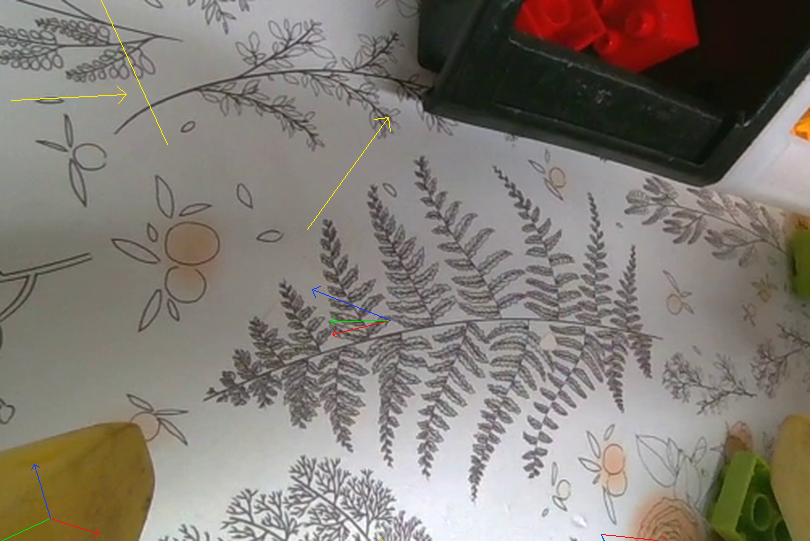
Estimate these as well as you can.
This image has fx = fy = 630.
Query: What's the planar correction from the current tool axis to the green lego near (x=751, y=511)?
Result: 109 mm right, 125 mm down.
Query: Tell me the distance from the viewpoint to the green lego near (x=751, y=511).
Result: Roughly 229 mm.
